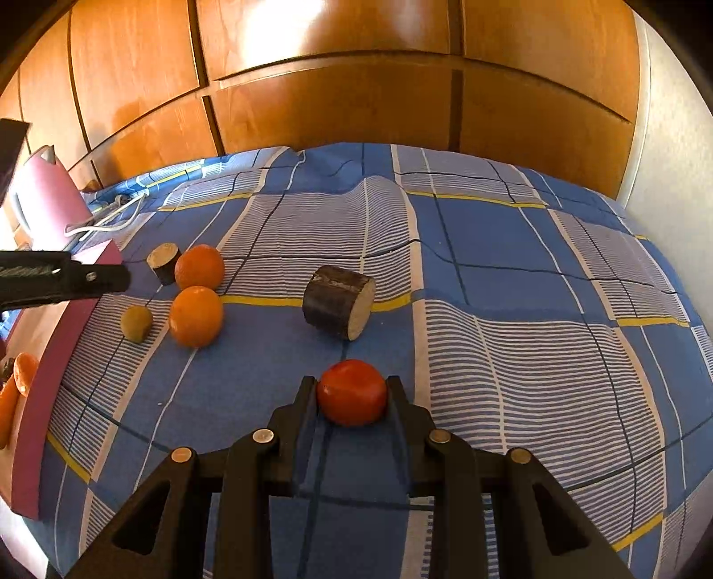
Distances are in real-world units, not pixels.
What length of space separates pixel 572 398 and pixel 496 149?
0.395 metres

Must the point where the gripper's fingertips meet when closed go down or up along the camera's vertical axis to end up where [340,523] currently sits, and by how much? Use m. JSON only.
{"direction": "down", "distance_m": 0.047}

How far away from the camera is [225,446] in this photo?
108 mm

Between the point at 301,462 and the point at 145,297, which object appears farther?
the point at 145,297

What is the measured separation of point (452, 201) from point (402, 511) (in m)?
0.259

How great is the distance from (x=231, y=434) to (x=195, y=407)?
28mm

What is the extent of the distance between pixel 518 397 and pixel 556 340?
0.180 feet

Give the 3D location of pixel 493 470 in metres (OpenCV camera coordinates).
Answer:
(0.042, 0.048, 0.063)

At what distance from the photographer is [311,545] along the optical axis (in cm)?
7.8

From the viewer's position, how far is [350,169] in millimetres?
273

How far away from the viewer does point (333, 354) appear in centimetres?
14.3

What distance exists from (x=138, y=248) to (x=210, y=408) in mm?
252

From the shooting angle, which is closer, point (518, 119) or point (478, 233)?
point (478, 233)

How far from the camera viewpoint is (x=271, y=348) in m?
0.148

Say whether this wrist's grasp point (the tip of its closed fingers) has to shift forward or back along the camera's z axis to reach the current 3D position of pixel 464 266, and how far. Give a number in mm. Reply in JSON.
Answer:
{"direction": "forward", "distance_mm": 54}

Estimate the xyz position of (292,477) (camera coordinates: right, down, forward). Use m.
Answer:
(-0.016, 0.045, 0.064)

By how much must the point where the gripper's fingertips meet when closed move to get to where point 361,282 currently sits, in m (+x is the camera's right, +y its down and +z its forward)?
(0.004, -0.050, 0.001)

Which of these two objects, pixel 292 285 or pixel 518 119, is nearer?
pixel 292 285

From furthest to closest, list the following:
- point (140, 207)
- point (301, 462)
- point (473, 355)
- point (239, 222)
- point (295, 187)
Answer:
point (140, 207) > point (295, 187) > point (239, 222) > point (473, 355) > point (301, 462)

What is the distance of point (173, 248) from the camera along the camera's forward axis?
7.73 inches

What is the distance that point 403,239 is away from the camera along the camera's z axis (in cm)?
18.4

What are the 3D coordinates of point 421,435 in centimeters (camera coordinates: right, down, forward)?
(2.2, 3.9, 7.8)

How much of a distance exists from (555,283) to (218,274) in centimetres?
25.0

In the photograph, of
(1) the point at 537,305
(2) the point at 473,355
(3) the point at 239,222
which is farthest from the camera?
(3) the point at 239,222

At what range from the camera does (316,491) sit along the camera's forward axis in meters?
0.094

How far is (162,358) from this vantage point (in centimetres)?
14.6

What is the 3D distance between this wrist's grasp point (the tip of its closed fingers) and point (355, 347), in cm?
2.3
